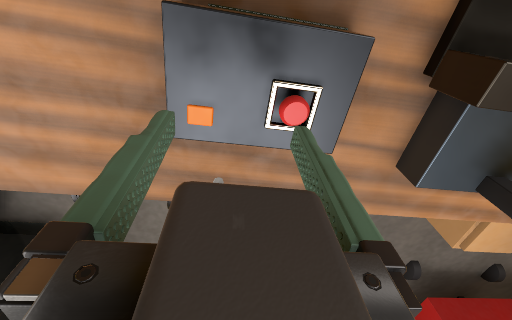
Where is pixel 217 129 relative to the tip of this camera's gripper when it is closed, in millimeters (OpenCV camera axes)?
(-25, -10, 78)

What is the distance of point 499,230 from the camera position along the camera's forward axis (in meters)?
1.03

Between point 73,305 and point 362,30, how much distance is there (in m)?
0.30

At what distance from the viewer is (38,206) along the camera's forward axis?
1338mm

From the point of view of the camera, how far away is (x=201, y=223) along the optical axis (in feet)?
0.13

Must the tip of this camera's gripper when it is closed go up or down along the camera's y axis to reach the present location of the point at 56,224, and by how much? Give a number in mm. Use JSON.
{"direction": "down", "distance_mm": 40}

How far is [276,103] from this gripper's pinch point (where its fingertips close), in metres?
0.08

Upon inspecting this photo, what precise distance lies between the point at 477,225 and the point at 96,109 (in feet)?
4.68

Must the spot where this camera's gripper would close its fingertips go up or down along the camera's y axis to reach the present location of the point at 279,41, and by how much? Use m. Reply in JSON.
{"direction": "up", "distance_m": 0.080}

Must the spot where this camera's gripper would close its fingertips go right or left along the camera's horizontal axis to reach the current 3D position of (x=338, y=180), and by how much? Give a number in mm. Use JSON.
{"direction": "right", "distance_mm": 54}

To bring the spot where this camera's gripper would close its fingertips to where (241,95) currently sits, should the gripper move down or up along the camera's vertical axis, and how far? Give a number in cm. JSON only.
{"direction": "up", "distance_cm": 4.0}

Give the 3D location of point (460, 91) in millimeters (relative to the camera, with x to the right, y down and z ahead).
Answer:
(199, -67, 233)

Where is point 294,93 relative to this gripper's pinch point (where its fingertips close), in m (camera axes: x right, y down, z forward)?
(0.051, -0.043, 0.063)

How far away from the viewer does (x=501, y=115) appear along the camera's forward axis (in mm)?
263

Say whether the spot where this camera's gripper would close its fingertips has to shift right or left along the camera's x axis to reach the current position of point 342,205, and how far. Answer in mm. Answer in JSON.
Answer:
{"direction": "right", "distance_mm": 50}

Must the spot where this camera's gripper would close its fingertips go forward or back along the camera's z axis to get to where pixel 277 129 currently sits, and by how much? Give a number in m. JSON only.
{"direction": "forward", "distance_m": 0.074}

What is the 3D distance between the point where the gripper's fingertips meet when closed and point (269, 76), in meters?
0.08

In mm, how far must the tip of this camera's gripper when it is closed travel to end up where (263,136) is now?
89

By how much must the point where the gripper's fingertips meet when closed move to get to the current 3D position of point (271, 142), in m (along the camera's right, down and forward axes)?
(0.031, 0.002, 0.090)

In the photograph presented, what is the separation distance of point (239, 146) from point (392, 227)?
1.69 meters
